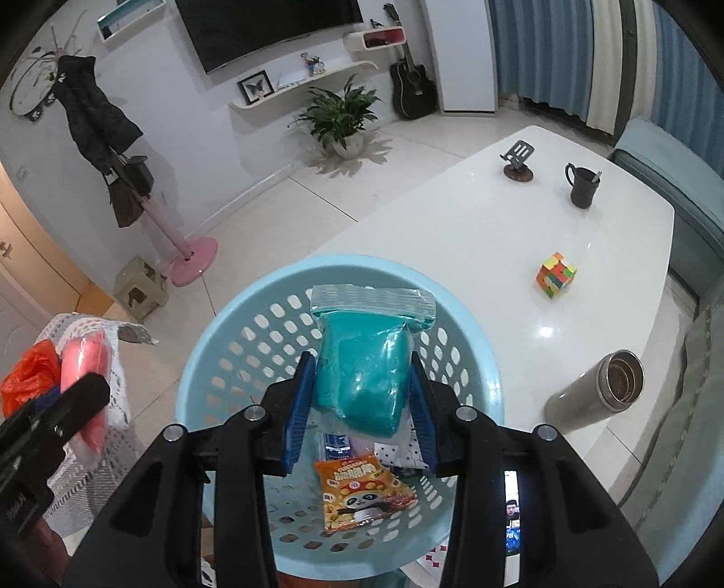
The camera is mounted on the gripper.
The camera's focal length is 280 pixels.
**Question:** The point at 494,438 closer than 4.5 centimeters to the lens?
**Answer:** No.

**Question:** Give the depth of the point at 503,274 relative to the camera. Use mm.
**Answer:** Approx. 503 millimeters.

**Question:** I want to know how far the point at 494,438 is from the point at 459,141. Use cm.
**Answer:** Approx. 195.5 centimeters.

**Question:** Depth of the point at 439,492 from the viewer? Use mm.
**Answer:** Approx. 175 millimeters.

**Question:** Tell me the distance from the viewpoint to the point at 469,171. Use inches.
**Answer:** Approx. 28.1 inches.

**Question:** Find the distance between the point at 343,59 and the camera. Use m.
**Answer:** Approx. 1.407 meters.

